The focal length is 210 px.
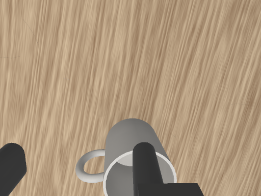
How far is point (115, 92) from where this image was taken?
0.319 metres

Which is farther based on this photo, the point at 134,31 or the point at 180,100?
the point at 180,100

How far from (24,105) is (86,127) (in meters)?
0.096

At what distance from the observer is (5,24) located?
0.942 feet

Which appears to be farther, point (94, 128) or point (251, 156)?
point (251, 156)

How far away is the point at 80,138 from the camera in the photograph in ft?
1.083

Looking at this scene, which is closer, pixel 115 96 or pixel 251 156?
pixel 115 96

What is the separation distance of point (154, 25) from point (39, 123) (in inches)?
8.71

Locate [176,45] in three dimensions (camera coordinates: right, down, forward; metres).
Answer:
(0.068, -0.077, 0.312)

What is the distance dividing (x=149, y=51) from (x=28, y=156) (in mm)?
242

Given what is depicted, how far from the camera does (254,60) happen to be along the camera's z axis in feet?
1.071

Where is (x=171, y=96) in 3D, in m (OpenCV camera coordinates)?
(0.064, -0.003, 0.328)

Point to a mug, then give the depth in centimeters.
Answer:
(123, 168), 33.0 centimeters

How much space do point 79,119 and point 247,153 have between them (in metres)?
0.282

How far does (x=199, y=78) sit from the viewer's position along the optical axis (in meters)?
0.325

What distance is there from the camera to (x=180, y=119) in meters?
0.337

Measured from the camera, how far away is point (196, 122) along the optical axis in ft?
1.117

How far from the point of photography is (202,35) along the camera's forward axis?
31.2 centimetres
